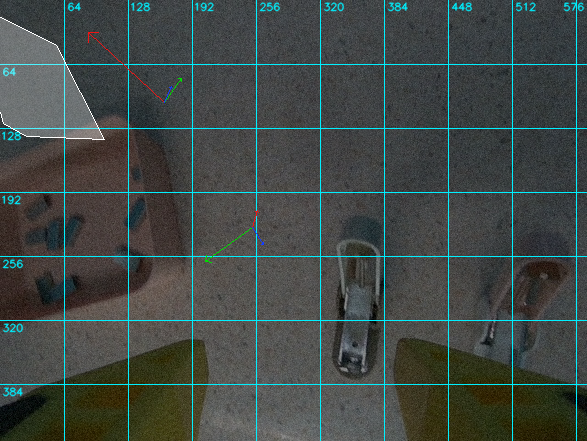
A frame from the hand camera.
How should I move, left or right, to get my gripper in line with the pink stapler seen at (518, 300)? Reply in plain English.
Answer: right
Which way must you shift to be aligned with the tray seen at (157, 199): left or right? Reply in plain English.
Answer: That's left.
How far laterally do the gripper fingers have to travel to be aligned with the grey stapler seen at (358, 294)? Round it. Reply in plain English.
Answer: Roughly 4 cm to the right for the grey stapler seen at (358, 294).
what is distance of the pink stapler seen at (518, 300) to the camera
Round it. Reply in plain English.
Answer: 18 cm or so.
